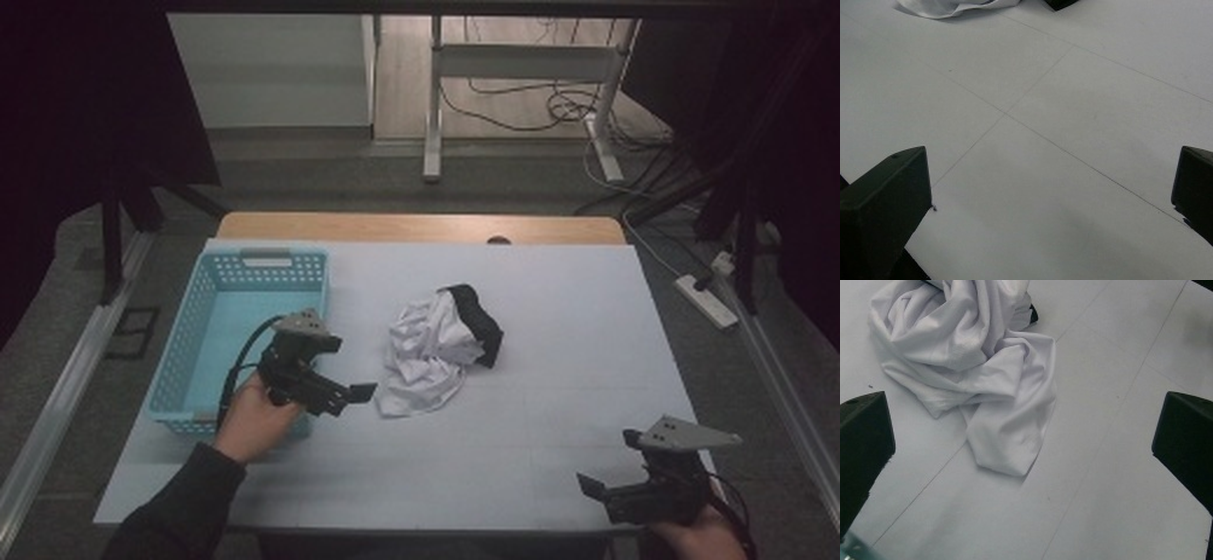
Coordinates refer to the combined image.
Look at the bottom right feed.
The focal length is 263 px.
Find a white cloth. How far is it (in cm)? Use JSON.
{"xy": [974, 365], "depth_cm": 18.7}
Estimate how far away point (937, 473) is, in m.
0.19
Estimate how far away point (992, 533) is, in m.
0.18
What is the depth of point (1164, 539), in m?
0.20
